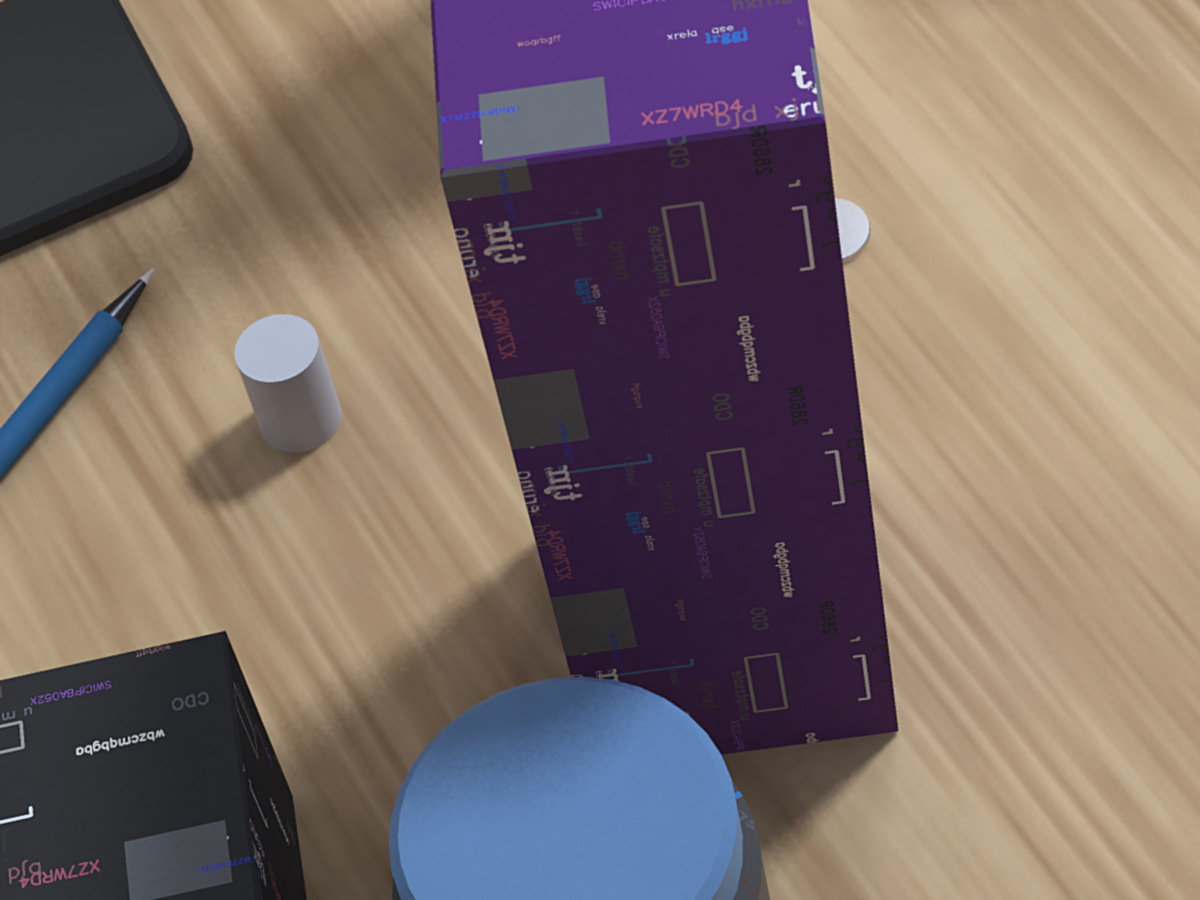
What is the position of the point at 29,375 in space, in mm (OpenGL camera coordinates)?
(-135, 18, -806)

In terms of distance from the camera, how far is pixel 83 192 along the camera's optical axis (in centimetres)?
82.7

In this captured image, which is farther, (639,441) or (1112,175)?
(1112,175)

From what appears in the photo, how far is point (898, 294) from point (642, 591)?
0.483ft

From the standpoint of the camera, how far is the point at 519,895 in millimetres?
597

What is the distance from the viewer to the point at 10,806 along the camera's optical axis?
0.66 metres

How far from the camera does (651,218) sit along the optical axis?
0.58 m

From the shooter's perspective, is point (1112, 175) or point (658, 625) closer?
point (658, 625)

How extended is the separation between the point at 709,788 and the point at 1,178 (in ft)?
1.01

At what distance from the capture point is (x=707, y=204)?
22.67 inches

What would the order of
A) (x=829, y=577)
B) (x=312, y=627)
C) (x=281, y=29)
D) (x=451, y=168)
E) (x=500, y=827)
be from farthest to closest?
(x=281, y=29)
(x=312, y=627)
(x=829, y=577)
(x=500, y=827)
(x=451, y=168)

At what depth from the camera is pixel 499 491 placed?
76.8cm

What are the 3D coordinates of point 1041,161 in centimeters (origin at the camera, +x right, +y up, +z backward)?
(10.4, 6.8, -80.3)

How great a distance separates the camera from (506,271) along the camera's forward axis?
586 mm

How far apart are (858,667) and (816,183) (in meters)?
0.15

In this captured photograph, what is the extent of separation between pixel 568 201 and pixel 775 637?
0.468ft

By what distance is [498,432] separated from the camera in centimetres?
77.7

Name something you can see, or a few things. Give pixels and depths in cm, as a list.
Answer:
- cap [288,383]: 76.1 cm
